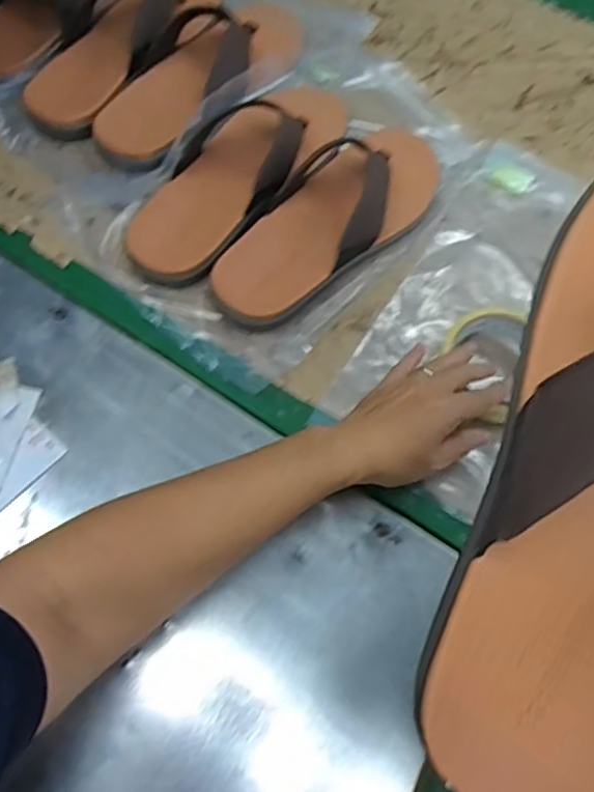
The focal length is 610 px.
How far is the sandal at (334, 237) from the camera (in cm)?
56.6
